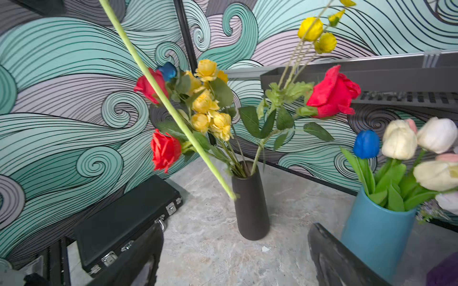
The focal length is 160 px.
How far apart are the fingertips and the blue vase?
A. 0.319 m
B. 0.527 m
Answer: A.
